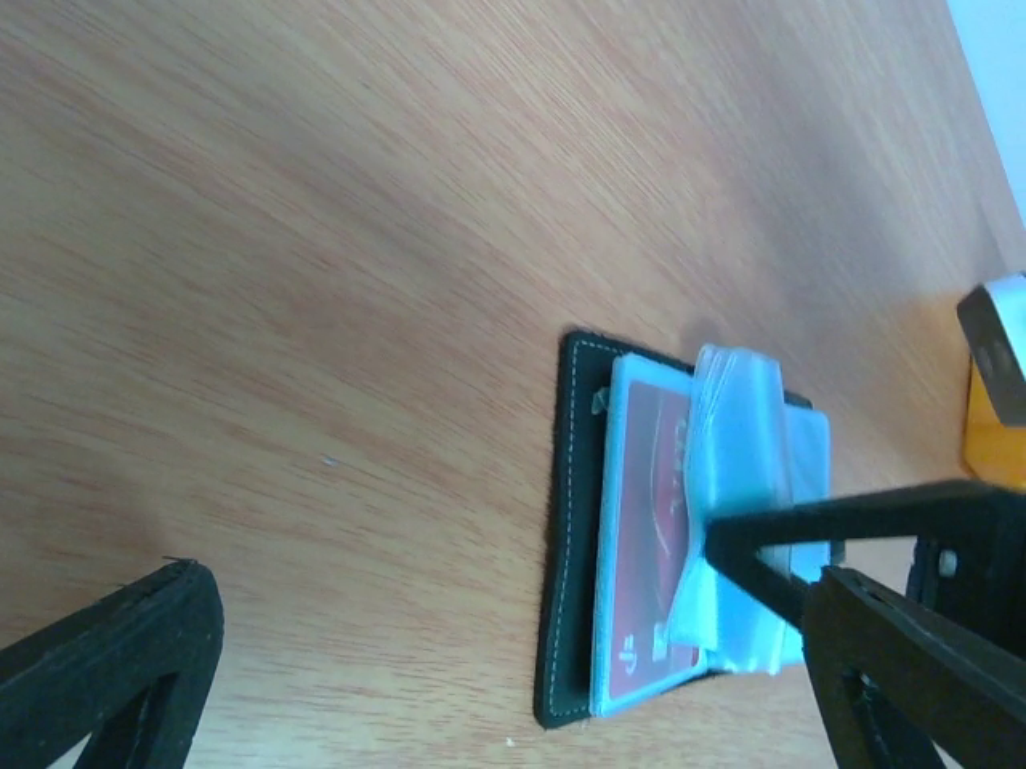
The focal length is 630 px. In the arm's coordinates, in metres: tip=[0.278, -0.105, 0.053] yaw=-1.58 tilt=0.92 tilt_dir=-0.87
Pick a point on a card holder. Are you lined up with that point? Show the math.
Card holder: at (589, 353)
Spot straight below the gripper: (355, 558)
Offset right in the image: about 0.069 m
Offset up in the image: about 0.049 m
Image right, in the arm's axes = (cos(yaw), sin(yaw)) = (cos(-1.58), sin(-1.58)) = (-0.009, -1.000)
Image up, in the arm's axes = (-sin(yaw), cos(yaw)) = (1.000, -0.009)
Move = offset right * image right + offset up * image up = 0.069 * (-0.009, -1.000) + 0.049 * (1.000, -0.009) = (0.048, -0.069) m
Goal = tip + move = (0.278, -0.105) + (0.048, -0.069) = (0.326, -0.174) m
Length of the move = sqrt(0.048^2 + (-0.069)^2) = 0.084 m
Lined up (within 0.02 m)? 0.084 >= 0.02, so no
